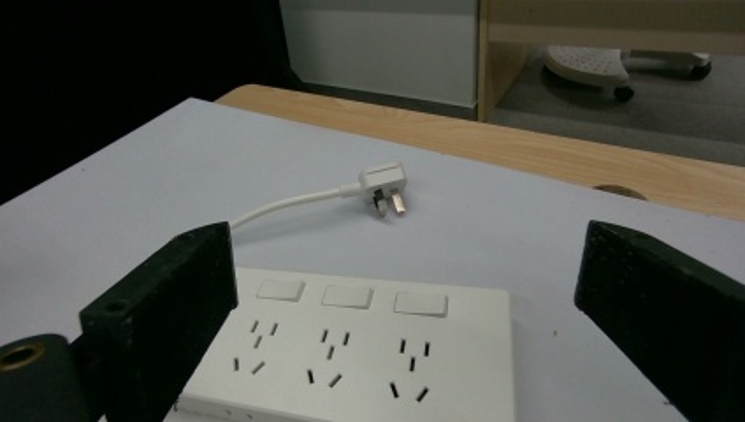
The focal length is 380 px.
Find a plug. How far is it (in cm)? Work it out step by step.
Position in the image: (383, 178)
Opposite edges: (365, 196), (404, 186)
Size in pixels = sqrt((404 - 365)^2 + (196 - 186)^2) = 40 px
Real size: about 3.2 cm
Distance = focal length * real size / size in pixels = 380 * 3.2 / 40 = 30.4 cm
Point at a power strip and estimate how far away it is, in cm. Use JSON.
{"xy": [338, 347], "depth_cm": 20.3}
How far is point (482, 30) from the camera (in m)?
1.30
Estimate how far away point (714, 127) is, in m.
1.28
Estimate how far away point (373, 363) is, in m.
0.19
